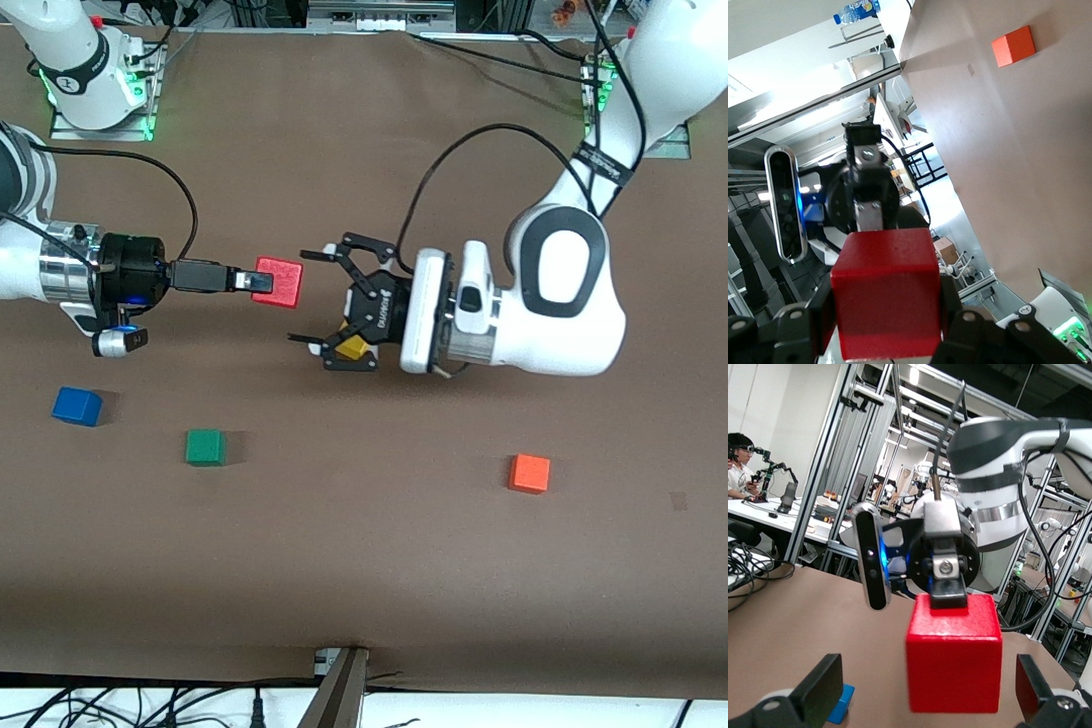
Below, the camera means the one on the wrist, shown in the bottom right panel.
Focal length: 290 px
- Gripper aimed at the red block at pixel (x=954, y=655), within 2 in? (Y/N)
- Y
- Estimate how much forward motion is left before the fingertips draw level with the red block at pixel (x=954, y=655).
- 4.4 cm
